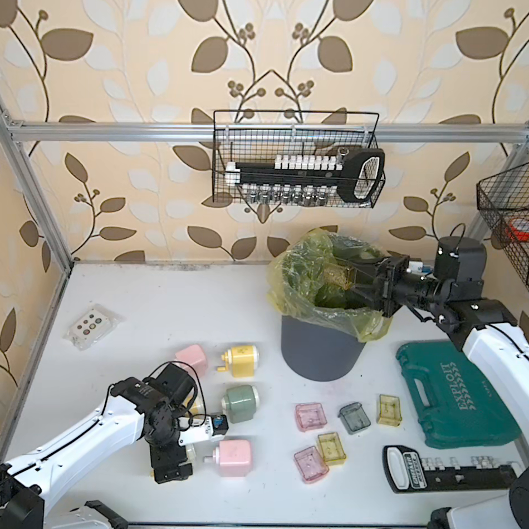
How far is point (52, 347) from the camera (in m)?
1.07
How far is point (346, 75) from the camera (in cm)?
84.8
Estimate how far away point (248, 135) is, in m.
0.93
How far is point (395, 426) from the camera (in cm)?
90.9
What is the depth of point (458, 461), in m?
0.86
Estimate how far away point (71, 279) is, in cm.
121.4
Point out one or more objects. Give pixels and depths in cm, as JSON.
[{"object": "grey trash bin", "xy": [313, 353], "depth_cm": 100.9}, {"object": "socket set in basket", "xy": [357, 175], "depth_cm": 85.0}, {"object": "red tape roll", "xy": [519, 230], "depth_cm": 81.9}, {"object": "white button box in bag", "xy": [94, 322], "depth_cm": 105.1}]
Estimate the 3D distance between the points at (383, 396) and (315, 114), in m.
0.65
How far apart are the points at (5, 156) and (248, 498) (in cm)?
93.9
